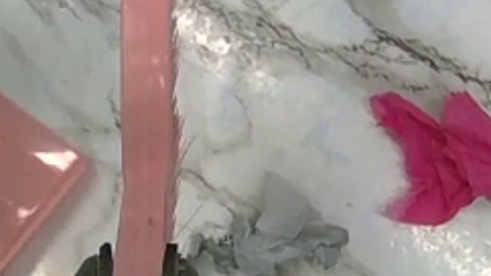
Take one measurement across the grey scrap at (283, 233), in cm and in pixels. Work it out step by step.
Actual size ≈ 4.2 cm
Edges: (250, 273), (310, 201)
Size in the image = √((310 − 250)² + (273 − 201)²) = 94 px
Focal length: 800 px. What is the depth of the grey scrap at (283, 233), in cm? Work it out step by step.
Depth = focal length × actual size / size in the image = 800 × 4.2 / 94 = 35.7 cm
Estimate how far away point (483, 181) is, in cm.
32.9
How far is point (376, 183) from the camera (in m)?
0.355
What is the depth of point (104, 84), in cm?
37.9
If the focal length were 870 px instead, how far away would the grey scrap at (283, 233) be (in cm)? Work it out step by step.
Depth = focal length × actual size / size in the image = 870 × 4.2 / 94 = 38.9 cm
